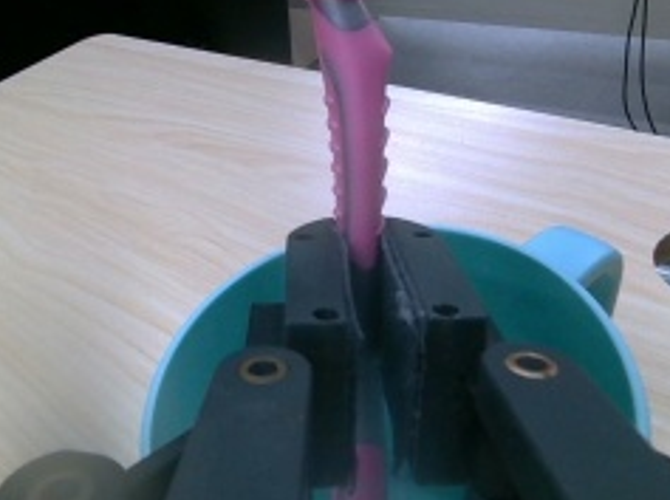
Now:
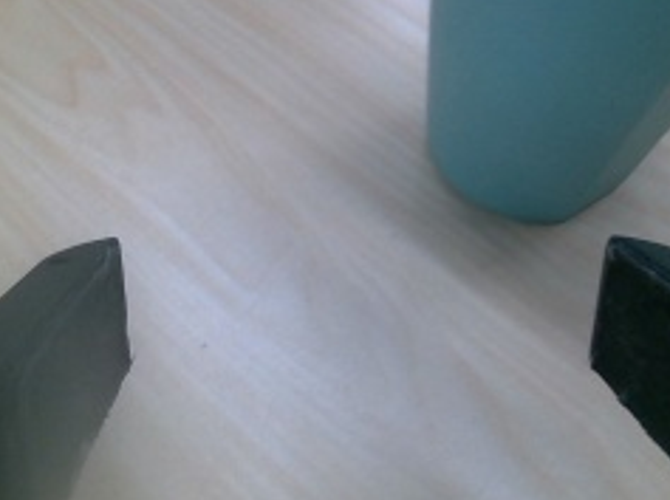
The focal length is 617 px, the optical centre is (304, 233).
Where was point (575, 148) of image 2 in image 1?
out of view
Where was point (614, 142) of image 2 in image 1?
out of view
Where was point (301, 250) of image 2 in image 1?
out of view
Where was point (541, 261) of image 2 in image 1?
out of view
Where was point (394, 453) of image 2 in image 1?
out of view
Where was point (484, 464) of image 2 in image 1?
out of view
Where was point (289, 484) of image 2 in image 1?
out of view
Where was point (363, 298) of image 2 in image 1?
out of view
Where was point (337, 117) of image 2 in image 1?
out of view
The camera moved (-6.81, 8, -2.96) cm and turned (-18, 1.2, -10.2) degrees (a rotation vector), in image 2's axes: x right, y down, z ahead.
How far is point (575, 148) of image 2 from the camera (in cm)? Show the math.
Same point in image 1: out of view, so can't triangulate
Depth by eye ≈ 16.8 cm
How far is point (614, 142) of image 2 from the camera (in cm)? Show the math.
Same point in image 1: out of view, so can't triangulate
Depth by eye ≈ 16.6 cm
